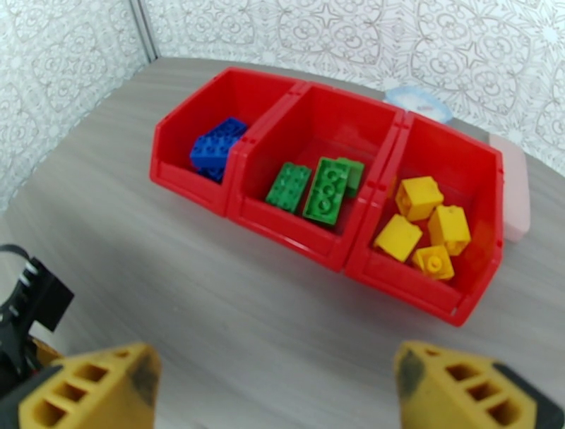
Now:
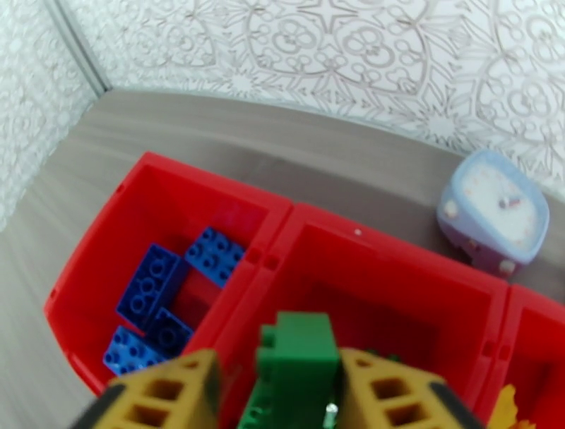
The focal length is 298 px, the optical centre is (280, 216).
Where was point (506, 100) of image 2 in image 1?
[428, 65]
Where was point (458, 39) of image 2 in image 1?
[397, 31]
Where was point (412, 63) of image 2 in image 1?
[372, 45]
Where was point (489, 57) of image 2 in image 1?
[415, 40]
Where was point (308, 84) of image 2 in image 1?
[312, 58]
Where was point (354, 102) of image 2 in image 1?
[338, 70]
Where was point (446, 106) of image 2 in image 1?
[393, 70]
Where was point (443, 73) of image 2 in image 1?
[390, 51]
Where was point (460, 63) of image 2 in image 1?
[399, 44]
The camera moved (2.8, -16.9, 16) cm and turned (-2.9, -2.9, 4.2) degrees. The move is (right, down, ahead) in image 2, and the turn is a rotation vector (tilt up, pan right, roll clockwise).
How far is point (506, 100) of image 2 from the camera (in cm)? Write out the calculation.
Match in image 1: (428, 65)
Lens distortion: too large to triangulate
Depth ~ 18.8 cm
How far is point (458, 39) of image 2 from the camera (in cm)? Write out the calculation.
Match in image 1: (397, 31)
Lens distortion: too large to triangulate
Depth ~ 17.3 cm
